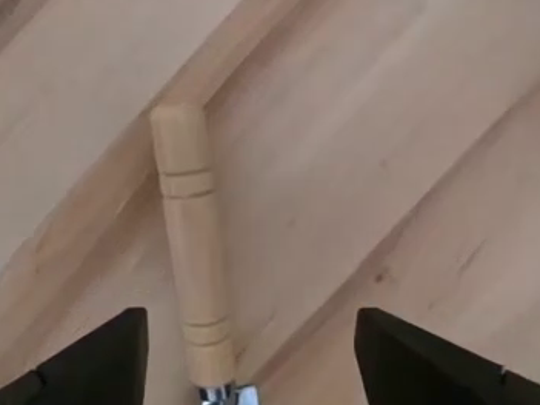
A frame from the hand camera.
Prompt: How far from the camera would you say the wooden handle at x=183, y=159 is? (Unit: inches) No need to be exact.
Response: About 6 in.

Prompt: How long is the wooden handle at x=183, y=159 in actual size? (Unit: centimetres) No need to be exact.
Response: About 9 cm.

